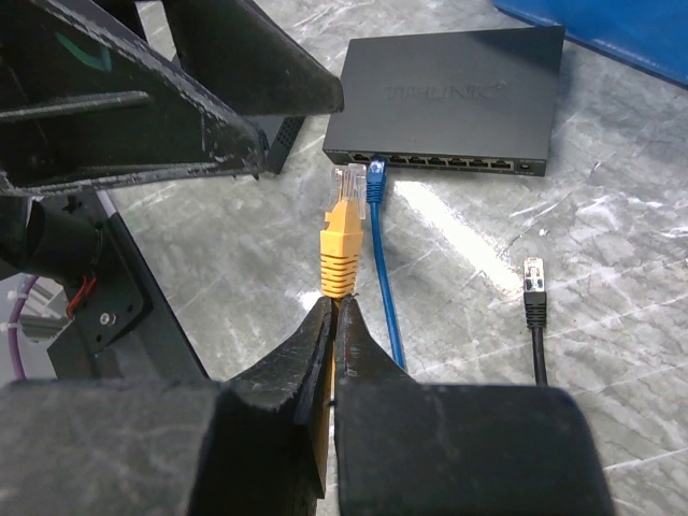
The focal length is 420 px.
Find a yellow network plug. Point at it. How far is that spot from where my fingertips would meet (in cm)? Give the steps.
Where the fingertips would meet: pixel (336, 308), depth ≈ 14.9 cm
Yellow network plug: pixel (342, 235), depth ≈ 13.4 cm
Forward = object depth - fingertip depth = 13.4 - 14.9 = -1.5 cm
Right of the fingertips ≈ 0.2 cm
Down from the fingertips ≈ -2.5 cm
Straight-line distance = √(forward² + right² + down²) = √((-1.5)² + 0.2² + (-2.5)²) = 2.9 cm
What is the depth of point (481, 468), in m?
0.03
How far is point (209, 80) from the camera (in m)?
0.18
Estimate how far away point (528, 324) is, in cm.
25.8
